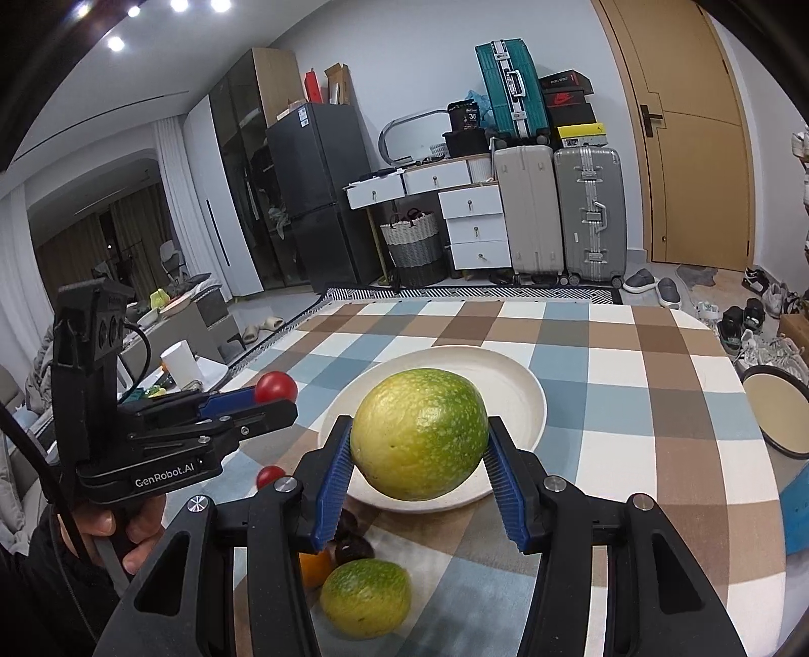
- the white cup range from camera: 66.3 cm
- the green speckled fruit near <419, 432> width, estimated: 4.8 cm
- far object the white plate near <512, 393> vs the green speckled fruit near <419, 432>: the white plate
